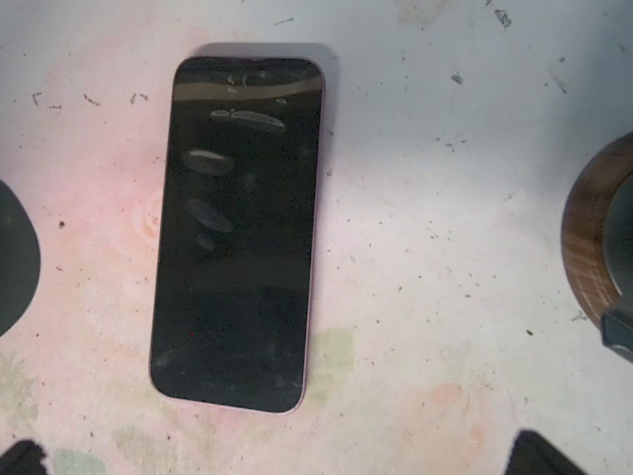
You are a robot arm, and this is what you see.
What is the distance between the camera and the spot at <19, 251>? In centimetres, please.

About 22.7 centimetres.

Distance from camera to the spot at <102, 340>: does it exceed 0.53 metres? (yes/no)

No.

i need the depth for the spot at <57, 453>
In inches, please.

About 8.9 inches.

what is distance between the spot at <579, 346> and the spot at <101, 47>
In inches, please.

About 9.9 inches.

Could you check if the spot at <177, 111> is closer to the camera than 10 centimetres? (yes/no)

No.

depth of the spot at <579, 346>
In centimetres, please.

About 21.4 centimetres.

